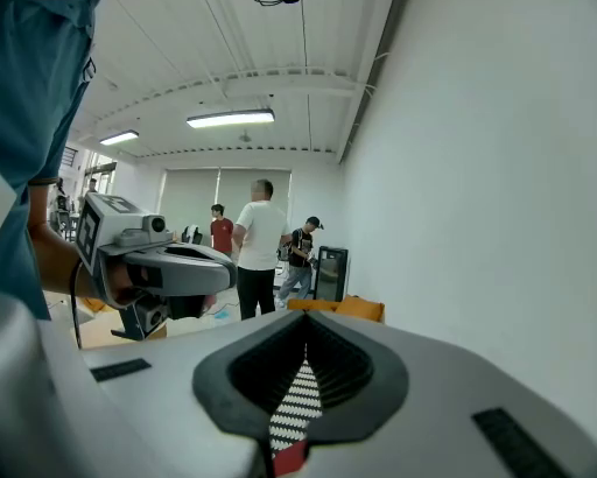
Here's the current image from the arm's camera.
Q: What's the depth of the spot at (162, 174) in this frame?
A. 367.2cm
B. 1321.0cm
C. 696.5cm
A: A
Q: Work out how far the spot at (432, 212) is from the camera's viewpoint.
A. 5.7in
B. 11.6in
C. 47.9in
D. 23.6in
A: D
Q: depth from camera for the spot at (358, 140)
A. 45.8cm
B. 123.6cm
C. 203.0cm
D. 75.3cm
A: C
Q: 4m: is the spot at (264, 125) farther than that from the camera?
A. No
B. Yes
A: A
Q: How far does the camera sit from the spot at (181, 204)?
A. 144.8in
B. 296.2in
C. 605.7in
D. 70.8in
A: A
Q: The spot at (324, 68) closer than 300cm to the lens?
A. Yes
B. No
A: A
